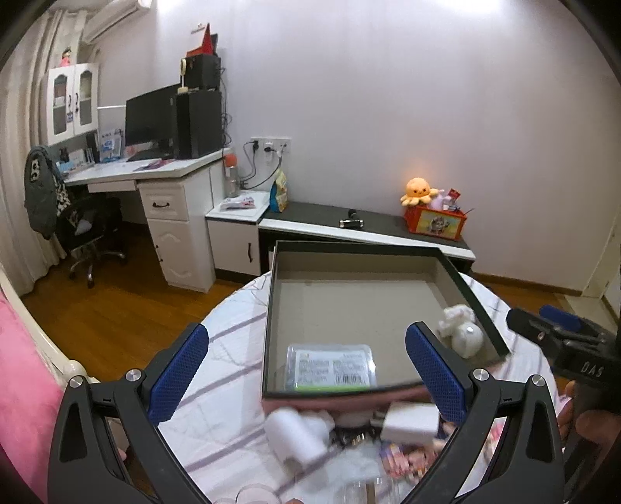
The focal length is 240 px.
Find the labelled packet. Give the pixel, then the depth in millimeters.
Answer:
(332, 366), 209 millimeters

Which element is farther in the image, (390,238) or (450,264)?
(390,238)

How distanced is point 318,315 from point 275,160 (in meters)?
1.20

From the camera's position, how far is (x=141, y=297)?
119.0cm

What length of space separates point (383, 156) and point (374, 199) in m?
0.26

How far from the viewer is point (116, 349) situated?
0.86m

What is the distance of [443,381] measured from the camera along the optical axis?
67 millimetres

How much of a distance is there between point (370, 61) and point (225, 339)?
4.499ft

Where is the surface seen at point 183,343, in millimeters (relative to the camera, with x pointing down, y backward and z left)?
(36, -84, 50)

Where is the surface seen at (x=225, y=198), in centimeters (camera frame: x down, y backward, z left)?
(-33.1, -132.7, 46.5)

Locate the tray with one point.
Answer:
(271,310)

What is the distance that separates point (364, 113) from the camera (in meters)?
1.09

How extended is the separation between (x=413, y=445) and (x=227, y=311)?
27.3 centimetres

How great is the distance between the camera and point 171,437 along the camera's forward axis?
0.15m

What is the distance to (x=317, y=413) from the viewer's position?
175mm

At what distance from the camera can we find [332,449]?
0.16 metres

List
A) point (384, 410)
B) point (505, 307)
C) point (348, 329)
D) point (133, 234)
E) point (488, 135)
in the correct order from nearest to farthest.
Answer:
point (384, 410)
point (348, 329)
point (505, 307)
point (488, 135)
point (133, 234)

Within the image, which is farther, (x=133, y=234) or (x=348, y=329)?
(x=133, y=234)

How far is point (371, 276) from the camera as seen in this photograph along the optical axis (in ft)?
1.22
